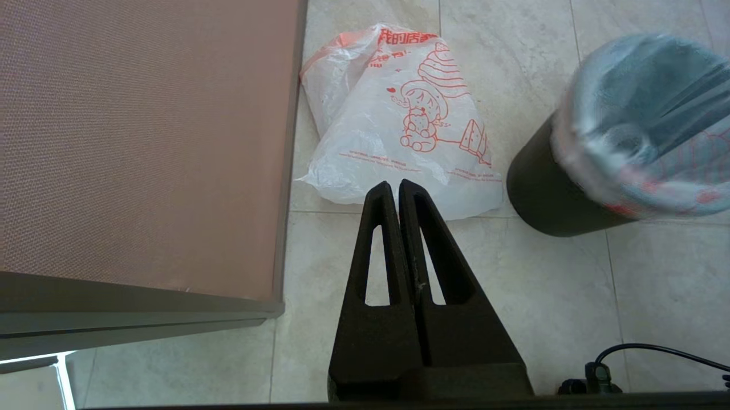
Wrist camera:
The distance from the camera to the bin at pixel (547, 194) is 0.59 m.
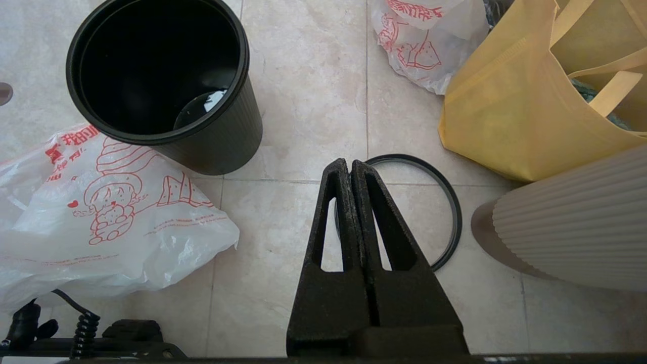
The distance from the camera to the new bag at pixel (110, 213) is 0.56 m.
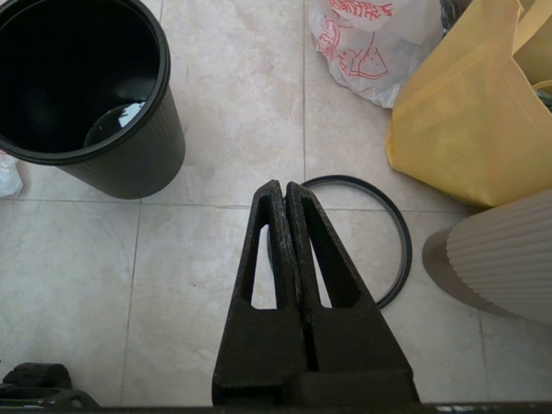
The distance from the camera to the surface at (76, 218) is 0.66 m.
